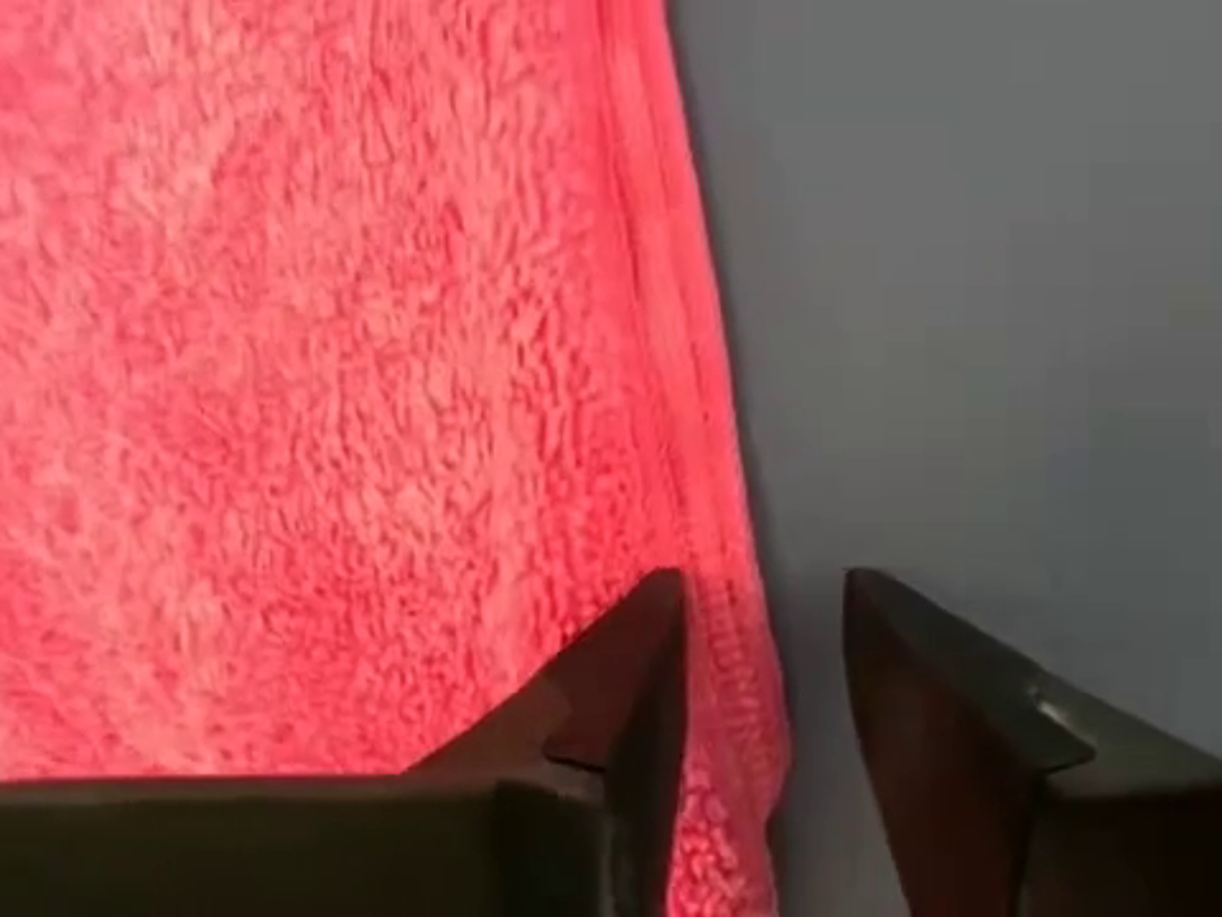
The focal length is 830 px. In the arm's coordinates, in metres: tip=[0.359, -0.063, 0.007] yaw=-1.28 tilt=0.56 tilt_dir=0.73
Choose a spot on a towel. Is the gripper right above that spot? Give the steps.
Towel: pixel (319, 334)
Spot straight below the gripper: (763, 607)
Error right in the picture ≈ -0.062 m
Error up in the picture ≈ 0.040 m
Picture right, in the arm's axes = (cos(yaw), sin(yaw)) = (cos(-1.28), sin(-1.28)) = (0.287, -0.958)
Picture up, in the arm's axes = (-sin(yaw), cos(yaw)) = (0.958, 0.287)
Move = error right × picture right + error up × picture up = -0.062 × (0.287, -0.958) + 0.040 × (0.958, 0.287) = (0.021, 0.071) m
Goal = tip + move = (0.359, -0.063) + (0.021, 0.071) = (0.380, 0.008) m
Length of the move = √(0.021² + 0.071²) = 0.074 m
Lined up (within 0.02 m)? 0.074 ≥ 0.02, so no
